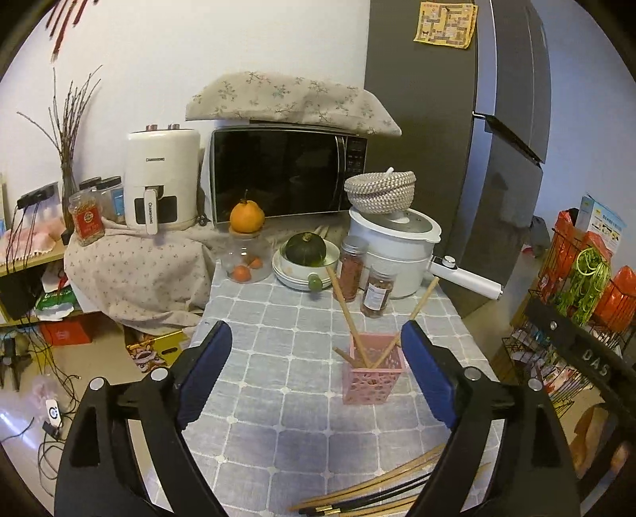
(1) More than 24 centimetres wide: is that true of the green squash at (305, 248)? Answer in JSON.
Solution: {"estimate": false}
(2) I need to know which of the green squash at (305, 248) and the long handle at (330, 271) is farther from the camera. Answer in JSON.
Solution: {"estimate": "green squash"}
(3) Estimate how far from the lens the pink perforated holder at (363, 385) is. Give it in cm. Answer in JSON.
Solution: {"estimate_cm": 31}
